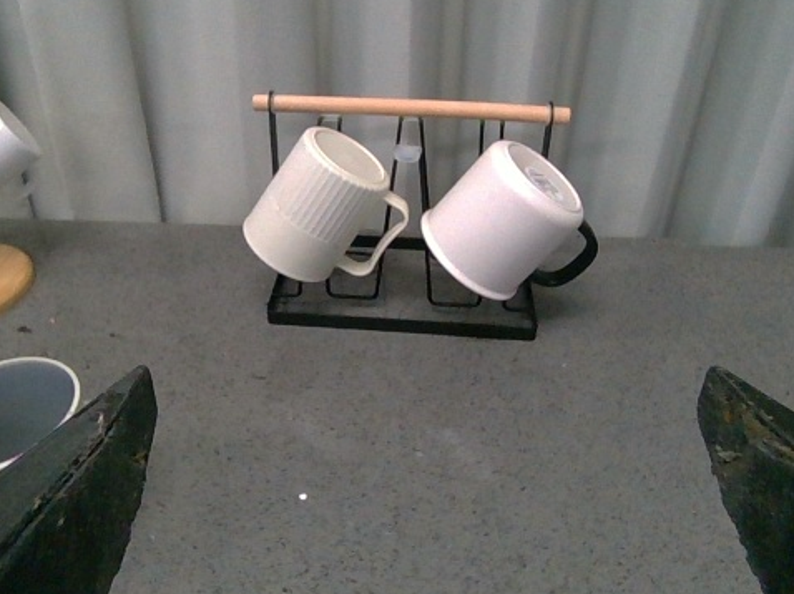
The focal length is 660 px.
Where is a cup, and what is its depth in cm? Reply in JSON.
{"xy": [331, 185], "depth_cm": 47.1}
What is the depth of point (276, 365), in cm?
51.5
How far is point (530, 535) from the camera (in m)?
0.390
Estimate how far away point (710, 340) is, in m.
0.545
